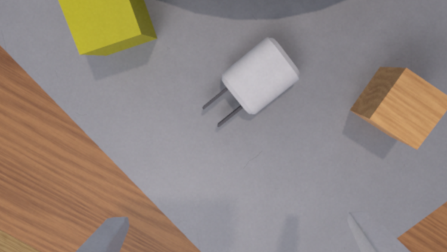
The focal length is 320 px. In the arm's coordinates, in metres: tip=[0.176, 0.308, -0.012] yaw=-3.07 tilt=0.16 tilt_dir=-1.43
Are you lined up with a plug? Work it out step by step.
Plug: pixel (258, 77)
Where the gripper would land: (238, 158)
Offset right in the picture ≈ 0.012 m
Offset up in the picture ≈ 0.049 m
Picture right, in the arm's axes = (cos(yaw), sin(yaw)) = (cos(-3.07), sin(-3.07)) = (-0.997, -0.072)
Picture up, in the arm's axes = (-sin(yaw), cos(yaw)) = (0.072, -0.997)
Move = offset right × picture right + offset up × picture up = 0.012 × (-0.997, -0.072) + 0.049 × (0.072, -0.997) = (-0.008, -0.050) m
New position = tip + move = (0.176, 0.308) + (-0.008, -0.050) = (0.168, 0.258) m
Distance to move = √((-0.008)² + (-0.050)²) = 0.051 m
Lined up (within 0.02 m)? 0.051 ≥ 0.02, so no
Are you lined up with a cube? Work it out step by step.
Cube: pixel (106, 13)
Where the gripper would land: (238, 158)
Offset right in the picture ≈ -0.059 m
Offset up in the picture ≈ 0.080 m
Picture right, in the arm's axes = (cos(yaw), sin(yaw)) = (cos(-3.07), sin(-3.07)) = (-0.997, -0.072)
Picture up, in the arm's axes = (-sin(yaw), cos(yaw)) = (0.072, -0.997)
Move = offset right × picture right + offset up × picture up = -0.059 × (-0.997, -0.072) + 0.080 × (0.072, -0.997) = (0.065, -0.076) m
New position = tip + move = (0.176, 0.308) + (0.065, -0.076) = (0.241, 0.232) m
Distance to move = √(0.065² + (-0.076)²) = 0.100 m
Lined up (within 0.02 m)? 0.100 ≥ 0.02, so no
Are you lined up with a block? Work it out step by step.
Block: pixel (402, 105)
Where the gripper would land: (238, 158)
Offset right in the picture ≈ 0.080 m
Offset up in the picture ≈ 0.034 m
Picture right, in the arm's axes = (cos(yaw), sin(yaw)) = (cos(-3.07), sin(-3.07)) = (-0.997, -0.072)
Picture up, in the arm's axes = (-sin(yaw), cos(yaw)) = (0.072, -0.997)
Move = offset right × picture right + offset up × picture up = 0.080 × (-0.997, -0.072) + 0.034 × (0.072, -0.997) = (-0.077, -0.040) m
New position = tip + move = (0.176, 0.308) + (-0.077, -0.040) = (0.099, 0.268) m
Distance to move = √((-0.077)² + (-0.040)²) = 0.087 m
Lined up (within 0.02 m)? 0.087 ≥ 0.02, so no
